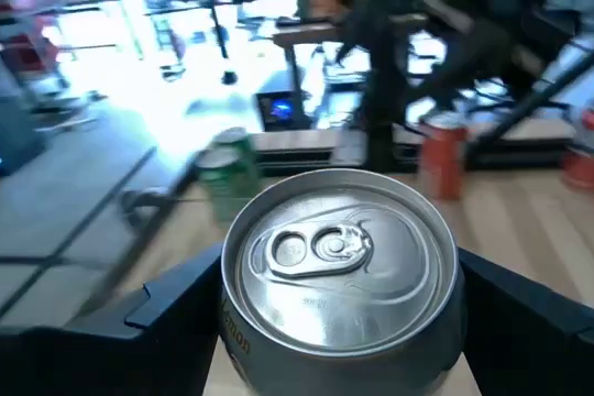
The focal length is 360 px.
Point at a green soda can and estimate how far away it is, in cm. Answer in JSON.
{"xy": [223, 169], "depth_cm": 49.1}
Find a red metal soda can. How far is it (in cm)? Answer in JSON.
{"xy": [446, 130], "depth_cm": 48.7}
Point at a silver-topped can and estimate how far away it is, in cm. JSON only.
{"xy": [342, 312], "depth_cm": 6.9}
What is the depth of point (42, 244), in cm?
204.0
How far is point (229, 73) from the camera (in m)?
4.002
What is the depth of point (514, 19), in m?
0.228
